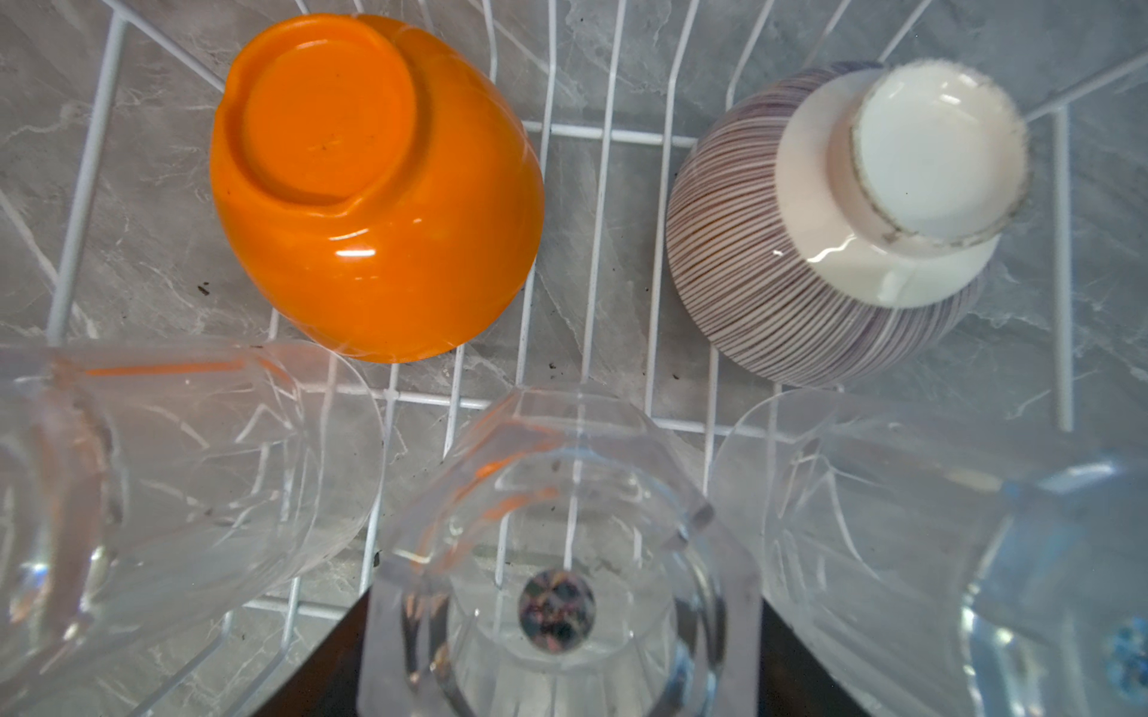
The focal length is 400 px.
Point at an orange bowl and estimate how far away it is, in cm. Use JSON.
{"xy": [376, 177], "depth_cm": 11.0}
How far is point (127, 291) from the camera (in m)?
0.19
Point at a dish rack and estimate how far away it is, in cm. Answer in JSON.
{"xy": [595, 123], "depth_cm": 19.3}
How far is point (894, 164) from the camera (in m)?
0.11
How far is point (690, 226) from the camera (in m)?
0.14
